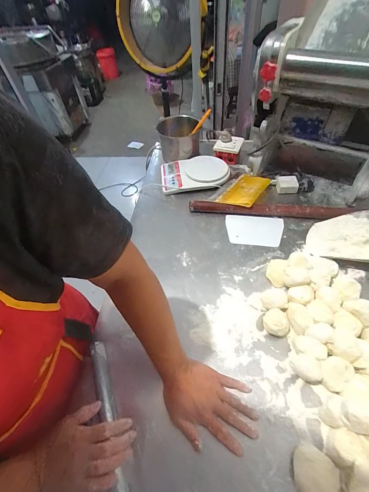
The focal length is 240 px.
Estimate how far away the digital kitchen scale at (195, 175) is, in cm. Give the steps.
Endpoints: (161, 178), (229, 168)
Actual size: about 22.6 cm
Size in the image = sqrt((229 - 161)^2 + (178 - 168)^2) = 69 px
Depth = focal length * actual size / size in the image = 240 * 22.6 / 69 = 78.6 cm
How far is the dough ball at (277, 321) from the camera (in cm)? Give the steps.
Endpoints: (276, 308), (276, 337)
Actual size: about 5.7 cm
Size in the image = 337 - 308 = 29 px
Depth = focal length * actual size / size in the image = 240 * 5.7 / 29 = 47.2 cm
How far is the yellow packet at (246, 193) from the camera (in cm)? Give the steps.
Endpoints: (215, 201), (270, 180)
Actual size: about 17.3 cm
Size in the image = sqrt((270 - 215)^2 + (201 - 180)^2) = 59 px
Depth = focal length * actual size / size in the image = 240 * 17.3 / 59 = 70.4 cm
